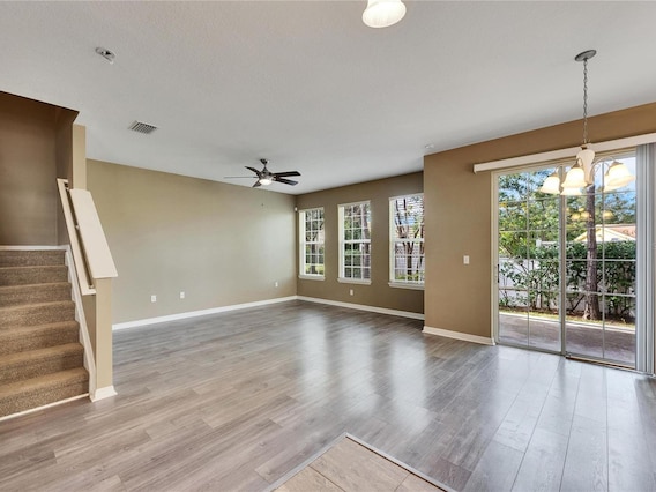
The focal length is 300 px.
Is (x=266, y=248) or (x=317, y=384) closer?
(x=317, y=384)

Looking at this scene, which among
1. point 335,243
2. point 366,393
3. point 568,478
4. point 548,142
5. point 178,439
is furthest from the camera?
point 335,243

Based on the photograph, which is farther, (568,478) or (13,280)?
(13,280)

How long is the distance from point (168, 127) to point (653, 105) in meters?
5.19

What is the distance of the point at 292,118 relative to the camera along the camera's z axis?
329 centimetres

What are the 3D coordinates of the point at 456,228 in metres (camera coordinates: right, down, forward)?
(1.89, -0.26, 4.44)

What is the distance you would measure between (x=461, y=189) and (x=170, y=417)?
14.3ft

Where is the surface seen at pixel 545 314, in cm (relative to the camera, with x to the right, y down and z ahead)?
(273, 87, 381)

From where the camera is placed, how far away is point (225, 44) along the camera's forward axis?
2.08 m

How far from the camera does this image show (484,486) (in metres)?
1.69

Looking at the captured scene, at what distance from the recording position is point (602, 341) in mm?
3494

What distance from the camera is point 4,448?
78.5 inches

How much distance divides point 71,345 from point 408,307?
5.03 meters

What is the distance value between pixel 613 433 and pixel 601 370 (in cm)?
139

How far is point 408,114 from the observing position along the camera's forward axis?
10.7ft

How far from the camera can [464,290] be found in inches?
172

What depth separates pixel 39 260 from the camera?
3.49m

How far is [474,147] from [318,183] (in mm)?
3243

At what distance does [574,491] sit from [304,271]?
21.5 ft

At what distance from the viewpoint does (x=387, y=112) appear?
125 inches

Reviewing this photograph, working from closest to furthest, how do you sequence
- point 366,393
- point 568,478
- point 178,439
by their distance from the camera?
point 568,478 < point 178,439 < point 366,393

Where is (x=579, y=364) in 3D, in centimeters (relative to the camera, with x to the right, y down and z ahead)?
(282, 133, 341)
